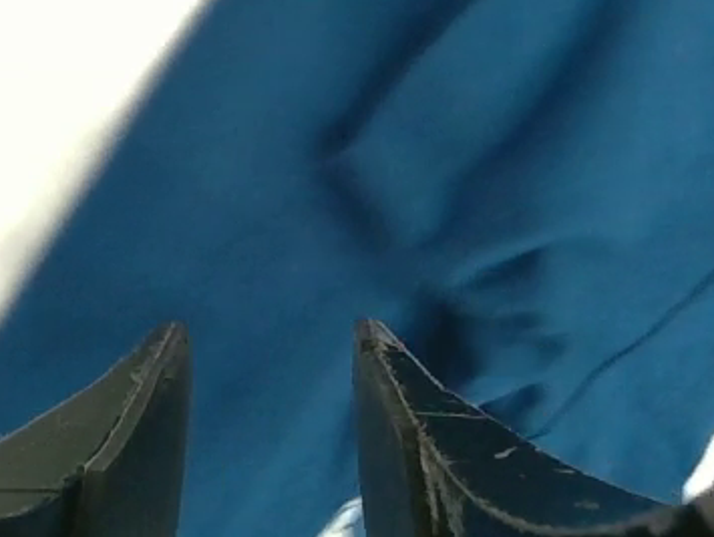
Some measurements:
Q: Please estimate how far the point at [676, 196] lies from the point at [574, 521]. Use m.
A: Roughly 0.22 metres.
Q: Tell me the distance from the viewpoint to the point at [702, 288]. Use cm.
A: Roughly 27 centimetres.
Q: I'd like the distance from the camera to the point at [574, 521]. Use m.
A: Roughly 0.04 metres.
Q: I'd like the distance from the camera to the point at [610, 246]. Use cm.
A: Roughly 24 centimetres.
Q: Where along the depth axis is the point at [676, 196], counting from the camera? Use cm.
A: Roughly 25 centimetres.
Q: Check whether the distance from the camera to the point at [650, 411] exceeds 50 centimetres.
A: No.
